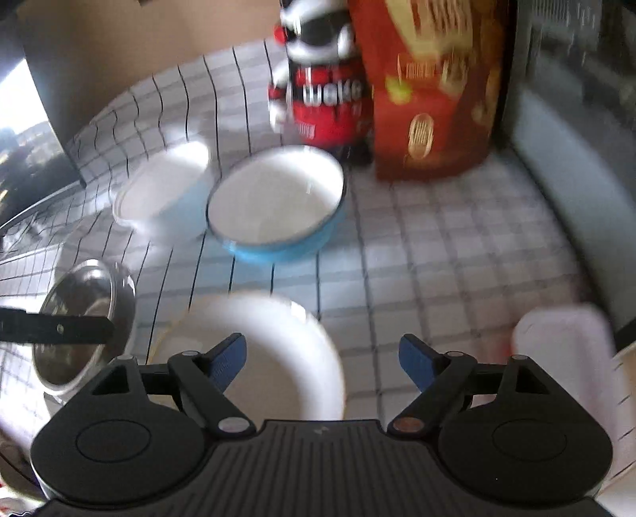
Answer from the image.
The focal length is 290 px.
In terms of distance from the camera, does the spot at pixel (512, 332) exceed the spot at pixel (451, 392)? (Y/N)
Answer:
Y
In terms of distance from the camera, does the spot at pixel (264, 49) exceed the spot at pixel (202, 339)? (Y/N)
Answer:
Y
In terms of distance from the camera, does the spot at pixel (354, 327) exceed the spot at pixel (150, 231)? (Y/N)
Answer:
N
